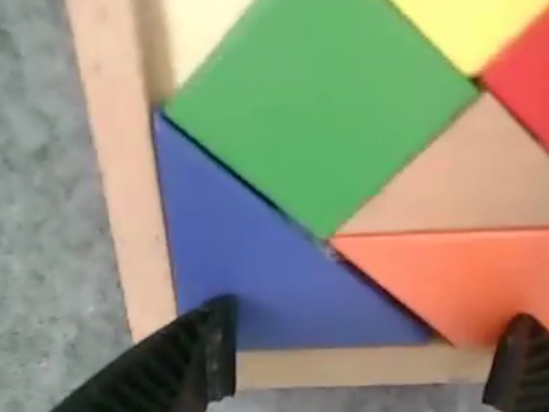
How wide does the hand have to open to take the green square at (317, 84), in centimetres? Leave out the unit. 3.6
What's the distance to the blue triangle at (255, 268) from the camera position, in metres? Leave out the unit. 0.118
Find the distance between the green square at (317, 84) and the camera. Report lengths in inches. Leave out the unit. 4.0
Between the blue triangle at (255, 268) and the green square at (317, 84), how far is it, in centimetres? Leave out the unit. 3.6
